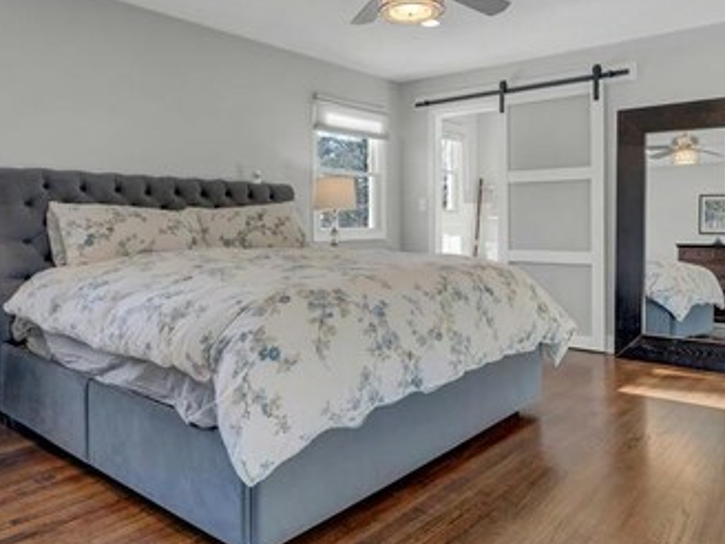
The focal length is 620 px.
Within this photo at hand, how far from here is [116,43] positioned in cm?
387

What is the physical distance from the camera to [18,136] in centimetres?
349

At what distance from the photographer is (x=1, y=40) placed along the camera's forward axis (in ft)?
11.0

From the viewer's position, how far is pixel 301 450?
2.02 metres

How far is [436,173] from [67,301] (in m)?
3.96

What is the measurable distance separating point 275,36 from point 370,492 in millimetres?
3467

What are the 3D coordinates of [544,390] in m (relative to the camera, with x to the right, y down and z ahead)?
(1.14, 0.72, 3.95)

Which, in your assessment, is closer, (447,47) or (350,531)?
(350,531)

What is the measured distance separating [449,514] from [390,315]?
76 cm

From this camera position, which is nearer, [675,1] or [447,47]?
[675,1]

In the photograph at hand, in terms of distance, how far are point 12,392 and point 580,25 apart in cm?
421

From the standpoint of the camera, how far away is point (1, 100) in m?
3.39

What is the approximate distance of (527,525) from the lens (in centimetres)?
228

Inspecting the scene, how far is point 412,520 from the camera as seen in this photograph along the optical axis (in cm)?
233

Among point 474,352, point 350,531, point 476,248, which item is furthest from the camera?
point 476,248

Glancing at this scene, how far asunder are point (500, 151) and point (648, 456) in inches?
126

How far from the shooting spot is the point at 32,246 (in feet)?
11.4

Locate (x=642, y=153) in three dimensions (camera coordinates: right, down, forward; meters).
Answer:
(2.15, -0.92, 4.70)

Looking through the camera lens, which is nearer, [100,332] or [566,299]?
[100,332]

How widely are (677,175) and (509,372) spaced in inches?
96.3

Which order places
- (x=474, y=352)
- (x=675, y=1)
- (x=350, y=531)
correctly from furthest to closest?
(x=675, y=1) > (x=474, y=352) > (x=350, y=531)

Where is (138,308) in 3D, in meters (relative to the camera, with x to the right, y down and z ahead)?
(-0.84, 0.13, 2.38)

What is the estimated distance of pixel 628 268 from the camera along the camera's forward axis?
15.9 ft
